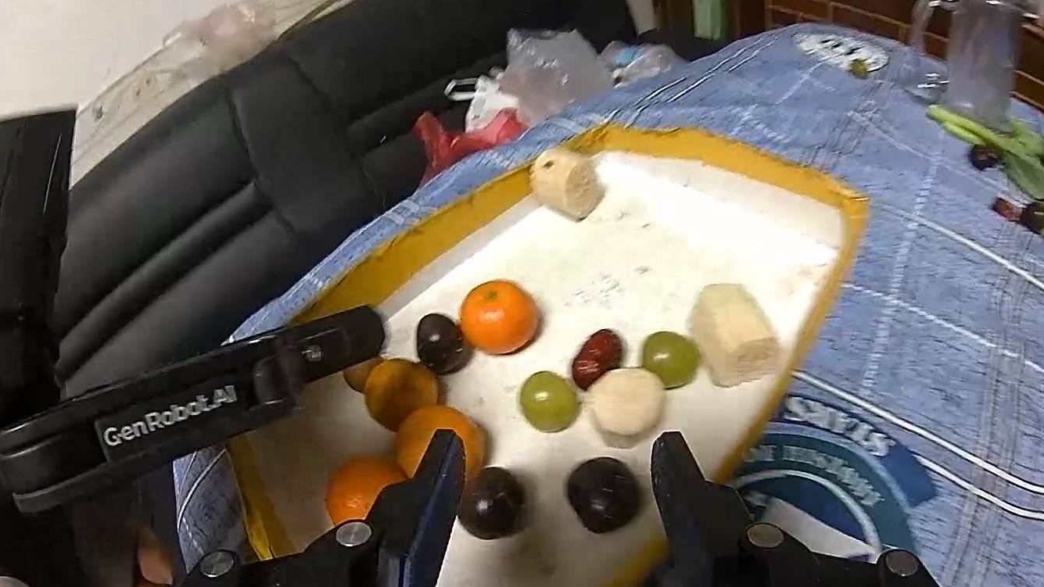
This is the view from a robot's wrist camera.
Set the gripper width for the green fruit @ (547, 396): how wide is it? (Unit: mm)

around 22mm

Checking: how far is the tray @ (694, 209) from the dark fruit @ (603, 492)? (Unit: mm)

around 191mm

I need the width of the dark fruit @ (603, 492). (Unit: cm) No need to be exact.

around 2cm

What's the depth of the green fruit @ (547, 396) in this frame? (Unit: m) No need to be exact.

around 0.19m

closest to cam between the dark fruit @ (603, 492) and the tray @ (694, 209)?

the dark fruit

